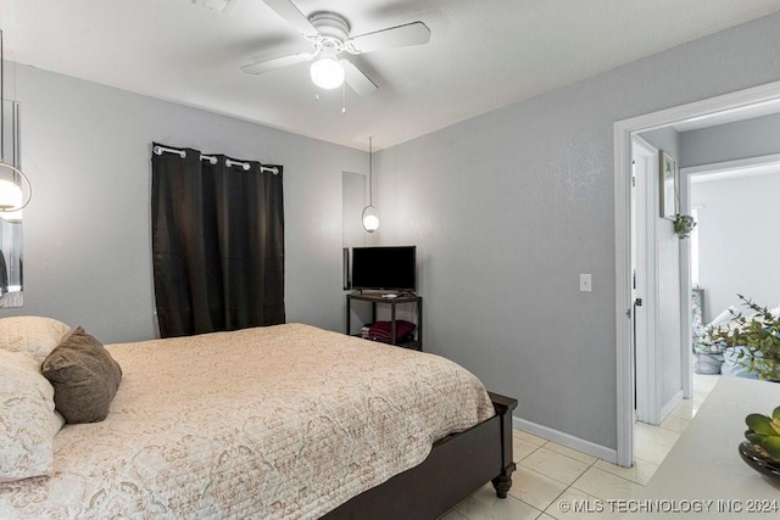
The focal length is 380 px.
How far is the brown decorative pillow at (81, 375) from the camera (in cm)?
128.8
